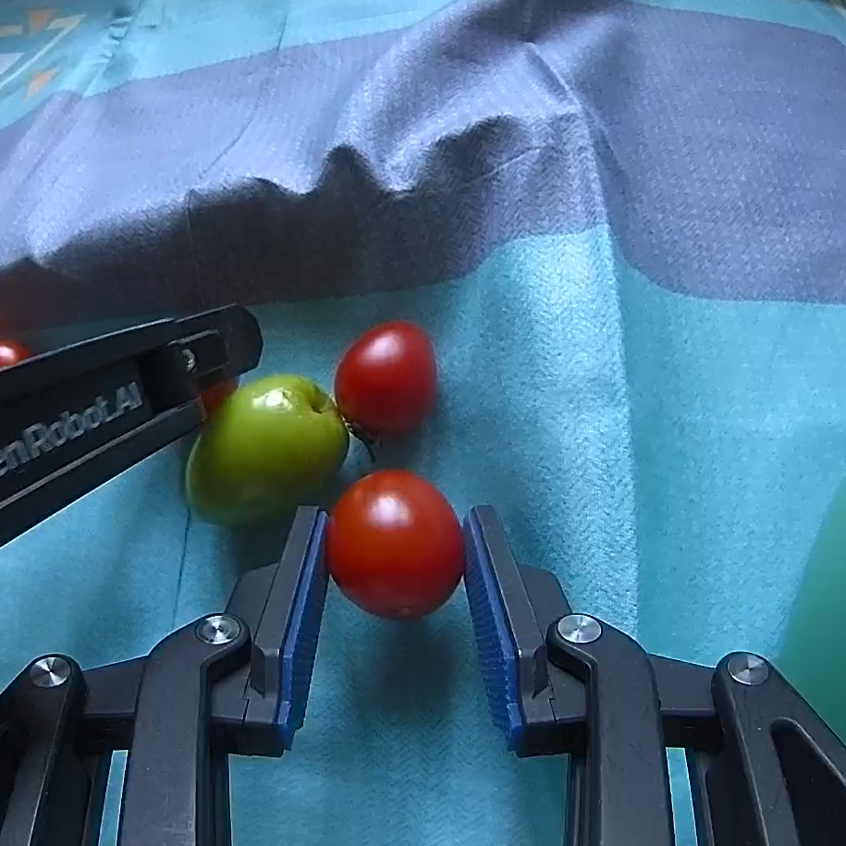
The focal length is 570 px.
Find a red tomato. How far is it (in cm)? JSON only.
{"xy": [397, 557], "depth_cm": 10.6}
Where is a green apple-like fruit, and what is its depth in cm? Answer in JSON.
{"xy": [273, 441], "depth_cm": 12.9}
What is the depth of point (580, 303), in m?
0.12
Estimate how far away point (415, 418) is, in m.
0.14
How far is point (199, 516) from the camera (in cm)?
13.7
